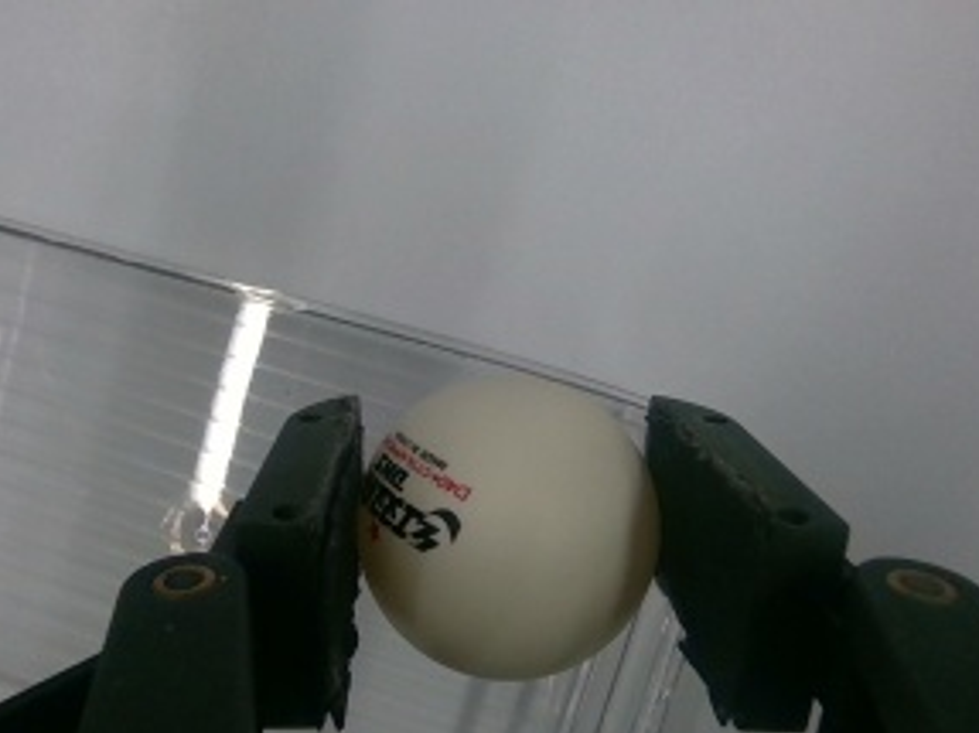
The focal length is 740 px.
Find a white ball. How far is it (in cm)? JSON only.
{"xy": [506, 499], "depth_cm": 7.7}
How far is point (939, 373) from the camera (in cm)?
20.8
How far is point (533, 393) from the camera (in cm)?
8.7
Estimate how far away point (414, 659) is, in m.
0.23
